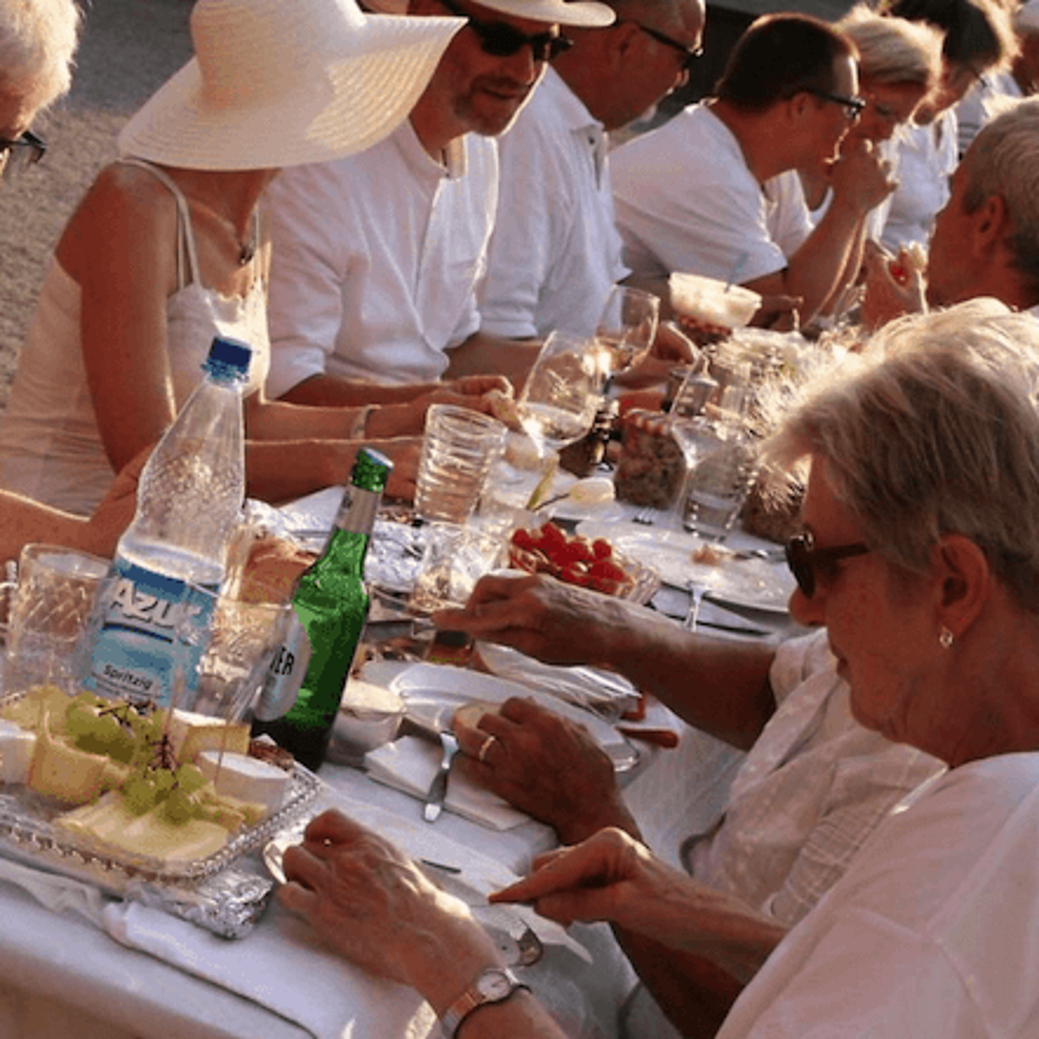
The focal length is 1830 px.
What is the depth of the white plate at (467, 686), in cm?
266.2
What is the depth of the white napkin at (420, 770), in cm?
234.6
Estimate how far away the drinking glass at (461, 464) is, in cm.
350.8
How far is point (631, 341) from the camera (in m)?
4.77
